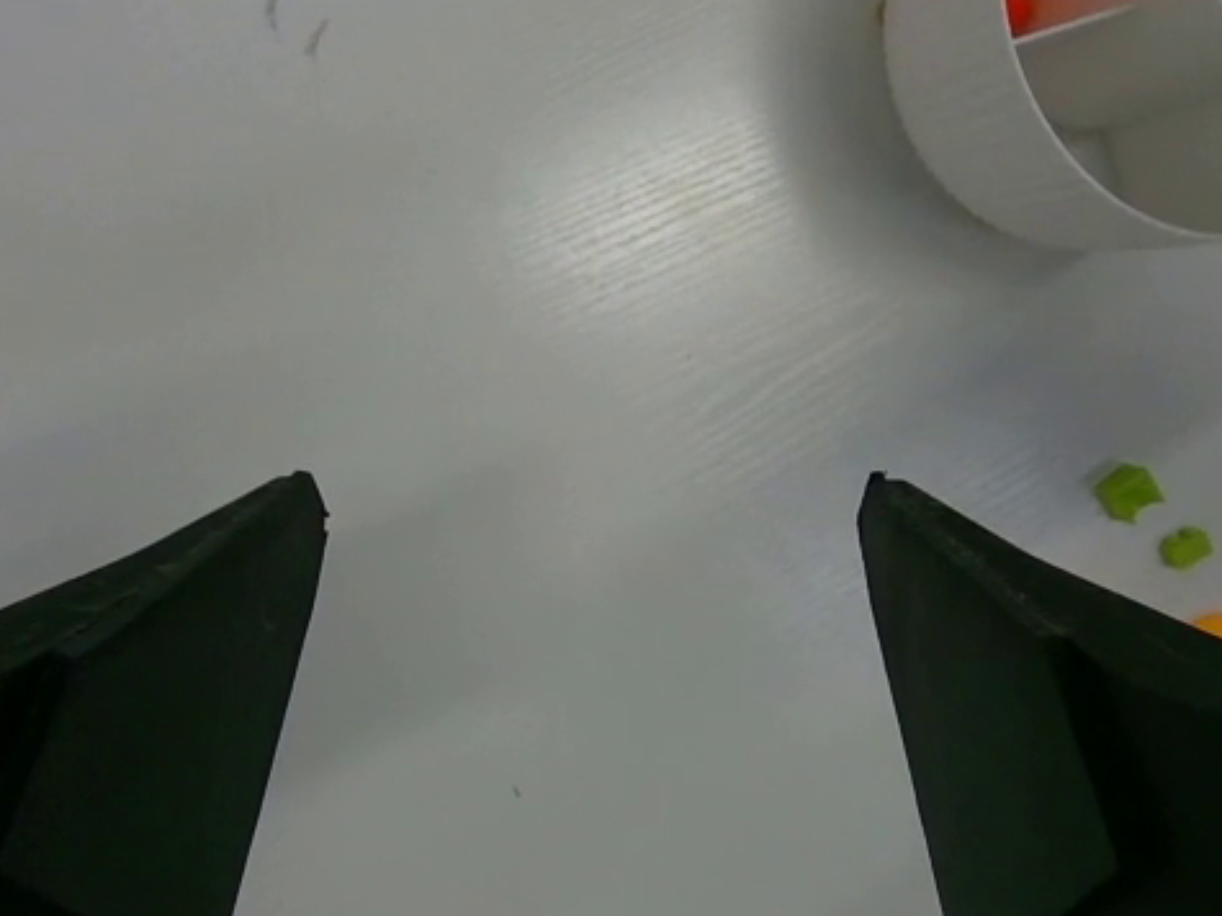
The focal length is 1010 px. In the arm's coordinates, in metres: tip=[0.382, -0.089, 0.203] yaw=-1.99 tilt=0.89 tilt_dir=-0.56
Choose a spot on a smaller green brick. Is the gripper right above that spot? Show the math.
Smaller green brick: at (1128, 490)
Spot straight below the gripper: (514, 430)
Offset right in the picture ≈ 0.232 m
Offset up in the picture ≈ -0.027 m
Picture right, in the arm's axes = (cos(yaw), sin(yaw)) = (cos(-1.99), sin(-1.99)) = (-0.407, -0.913)
Picture up, in the arm's axes = (-sin(yaw), cos(yaw)) = (0.913, -0.407)
Move = offset right · picture right + offset up · picture up = 0.232 · (-0.407, -0.913) + (-0.027) · (0.913, -0.407) = (-0.119, -0.201) m
Target = tip + move = (0.382, -0.089) + (-0.119, -0.201) = (0.263, -0.290) m
Distance to move = √((-0.119)² + (-0.201)²) = 0.234 m
Lined up (within 0.02 m)? 0.234 ≥ 0.02, so no
